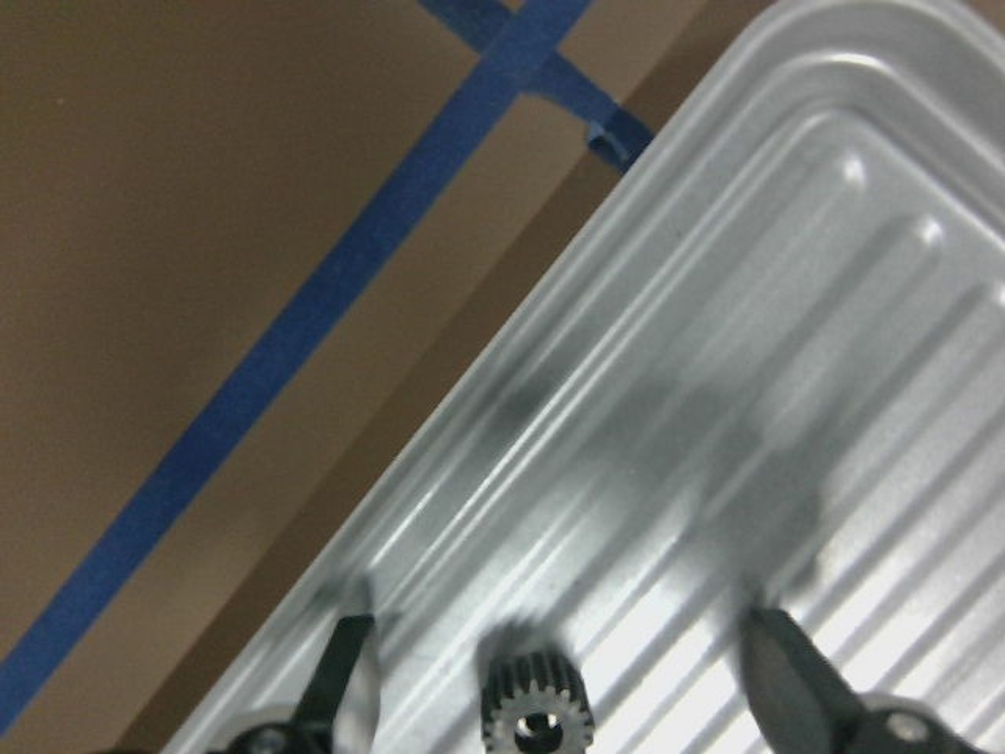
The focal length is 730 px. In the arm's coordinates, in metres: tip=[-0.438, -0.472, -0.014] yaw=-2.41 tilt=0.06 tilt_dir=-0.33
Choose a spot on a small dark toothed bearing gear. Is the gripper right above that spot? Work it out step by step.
Small dark toothed bearing gear: pixel (536, 707)
Spot straight below the gripper: (559, 640)
Error right in the picture ≈ -0.005 m
Error up in the picture ≈ -0.002 m
Picture right, in the arm's axes = (cos(yaw), sin(yaw)) = (cos(-2.41), sin(-2.41)) = (-0.744, -0.668)
Picture up, in the arm's axes = (-sin(yaw), cos(yaw)) = (0.668, -0.744)
Move = error right · picture right + error up · picture up = -0.005 · (-0.744, -0.668) + (-0.002) · (0.668, -0.744) = (0.002, 0.005) m
Target = tip + move = (-0.438, -0.472) + (0.002, 0.005) = (-0.436, -0.467) m
Distance to move = √(0.002² + 0.005²) = 0.005 m
Lined up (within 0.02 m)? 0.005 < 0.02, so yes
